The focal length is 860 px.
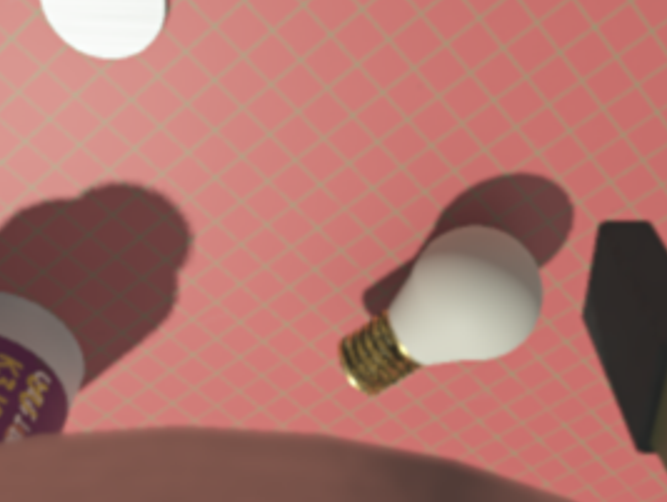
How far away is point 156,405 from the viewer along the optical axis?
0.808 feet

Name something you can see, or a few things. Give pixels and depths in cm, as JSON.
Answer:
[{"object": "bulb", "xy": [448, 310], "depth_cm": 18.9}]

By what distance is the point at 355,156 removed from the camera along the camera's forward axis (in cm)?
19.9

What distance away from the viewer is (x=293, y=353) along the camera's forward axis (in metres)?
0.234

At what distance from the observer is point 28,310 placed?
0.223m

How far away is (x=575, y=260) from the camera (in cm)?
21.5

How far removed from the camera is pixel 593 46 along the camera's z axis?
18.2cm

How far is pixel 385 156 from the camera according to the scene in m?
0.199
